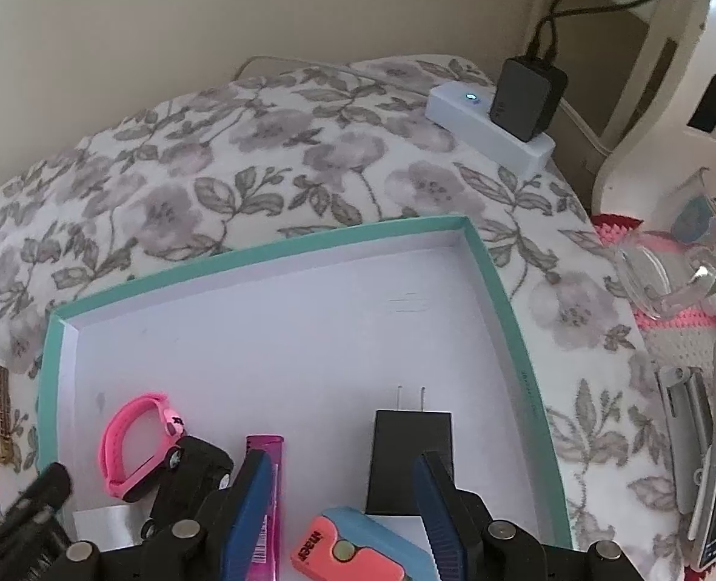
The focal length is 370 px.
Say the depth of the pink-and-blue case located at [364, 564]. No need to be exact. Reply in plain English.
In camera coordinates, the pink-and-blue case located at [364, 564] has a depth of 14 centimeters.
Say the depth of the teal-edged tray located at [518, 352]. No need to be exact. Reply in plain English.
In camera coordinates, the teal-edged tray located at [518, 352] has a depth of 19 centimeters.
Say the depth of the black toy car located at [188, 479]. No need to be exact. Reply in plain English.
In camera coordinates, the black toy car located at [188, 479] has a depth of 15 centimeters.
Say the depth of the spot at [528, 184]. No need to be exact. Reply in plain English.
In camera coordinates, the spot at [528, 184] has a depth of 29 centimeters.
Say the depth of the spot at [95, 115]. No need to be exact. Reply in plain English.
In camera coordinates, the spot at [95, 115] has a depth of 36 centimeters.
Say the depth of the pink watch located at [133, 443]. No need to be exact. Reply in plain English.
In camera coordinates, the pink watch located at [133, 443] has a depth of 18 centimeters.
